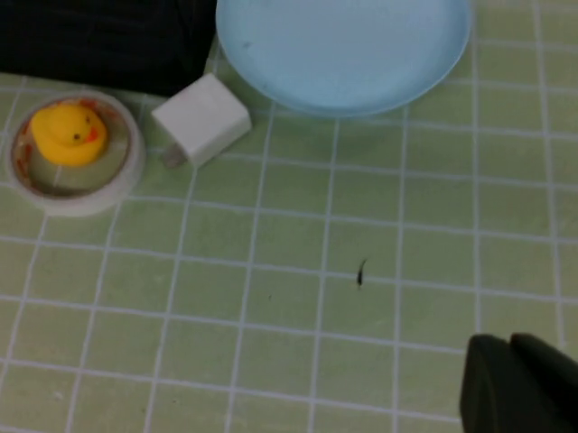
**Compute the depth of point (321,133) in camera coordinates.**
0.395 metres

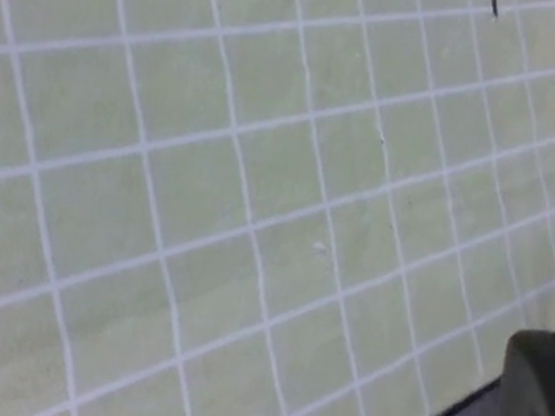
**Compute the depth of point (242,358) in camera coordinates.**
0.377 metres

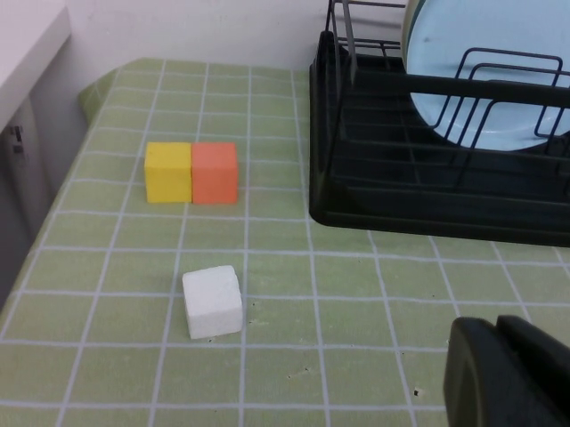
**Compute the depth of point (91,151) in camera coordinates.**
0.500 metres

